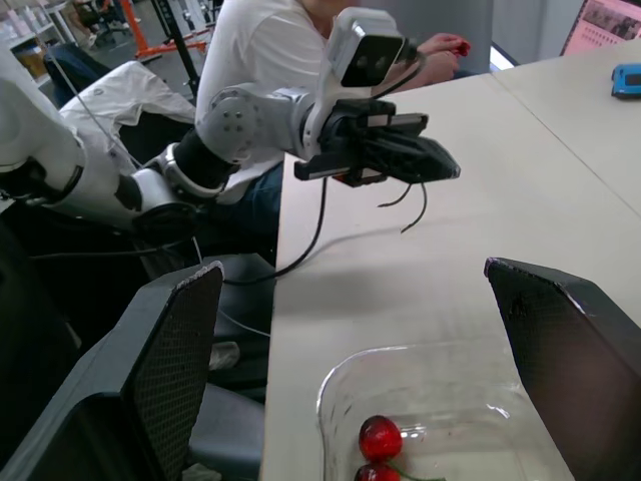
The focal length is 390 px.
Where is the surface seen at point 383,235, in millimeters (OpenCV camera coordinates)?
(73, -5, 463)

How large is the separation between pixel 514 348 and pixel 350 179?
232mm

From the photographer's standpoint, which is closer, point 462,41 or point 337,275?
point 337,275

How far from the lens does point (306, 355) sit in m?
0.371

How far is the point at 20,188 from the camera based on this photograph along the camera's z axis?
11.73 inches

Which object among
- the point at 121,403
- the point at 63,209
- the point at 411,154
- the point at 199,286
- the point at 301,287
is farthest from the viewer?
the point at 301,287

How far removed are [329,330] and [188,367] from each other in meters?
0.320

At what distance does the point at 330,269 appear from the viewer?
0.445m

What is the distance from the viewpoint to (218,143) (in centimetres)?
36.6

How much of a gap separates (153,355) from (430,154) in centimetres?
22.6

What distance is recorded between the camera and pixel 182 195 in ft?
1.325

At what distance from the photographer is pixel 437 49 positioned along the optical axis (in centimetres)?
87.0

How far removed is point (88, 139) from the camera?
34.6cm

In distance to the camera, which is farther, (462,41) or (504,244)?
(462,41)

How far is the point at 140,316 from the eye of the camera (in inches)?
2.66

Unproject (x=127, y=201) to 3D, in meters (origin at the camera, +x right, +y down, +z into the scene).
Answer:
(-0.182, -0.036, 0.370)

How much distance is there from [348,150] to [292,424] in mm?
227

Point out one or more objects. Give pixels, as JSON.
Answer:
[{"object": "bare stem", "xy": [424, 204]}]
